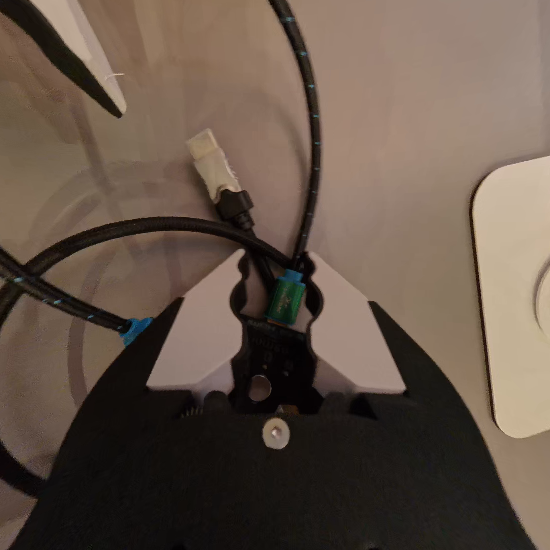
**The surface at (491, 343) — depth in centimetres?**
around 18.4 centimetres

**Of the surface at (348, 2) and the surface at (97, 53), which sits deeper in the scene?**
the surface at (348, 2)

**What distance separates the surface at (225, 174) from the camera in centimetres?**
around 13.2 centimetres

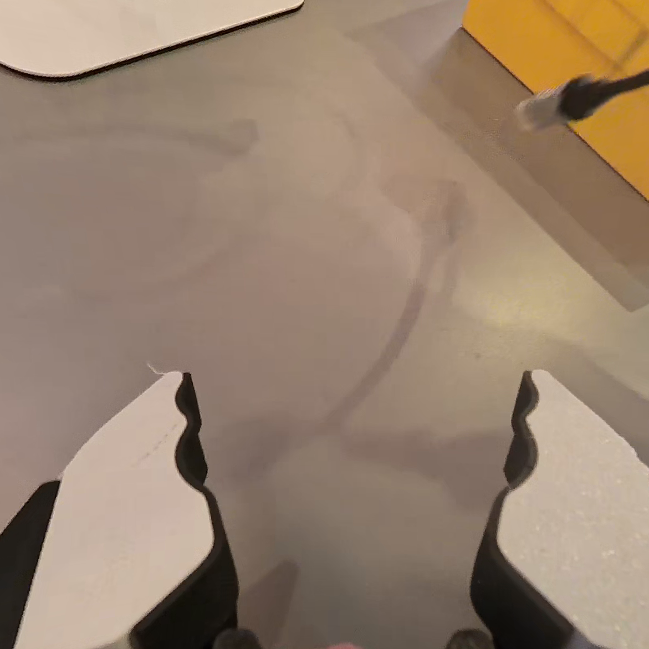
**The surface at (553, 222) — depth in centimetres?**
around 32.7 centimetres

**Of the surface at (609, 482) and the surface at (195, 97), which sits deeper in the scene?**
the surface at (195, 97)

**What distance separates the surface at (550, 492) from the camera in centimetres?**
around 7.4 centimetres

